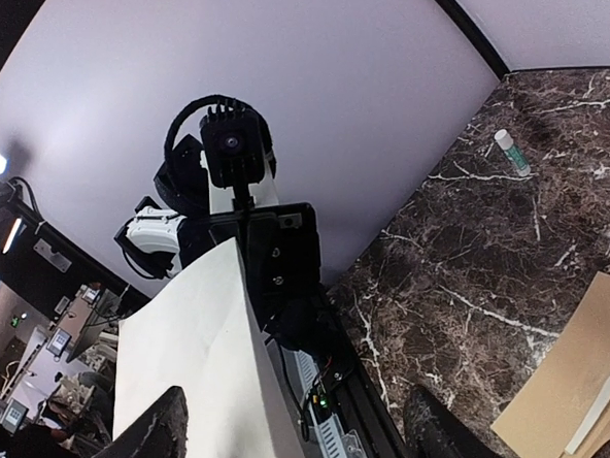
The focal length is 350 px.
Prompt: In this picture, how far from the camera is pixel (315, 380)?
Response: 61.2 centimetres

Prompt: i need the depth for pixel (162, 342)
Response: 15.4 centimetres

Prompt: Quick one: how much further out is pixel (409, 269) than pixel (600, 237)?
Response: 28.2 centimetres

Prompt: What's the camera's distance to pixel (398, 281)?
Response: 62.2 centimetres

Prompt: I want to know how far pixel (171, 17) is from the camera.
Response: 59.7 centimetres

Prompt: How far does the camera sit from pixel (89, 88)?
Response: 60.2 centimetres

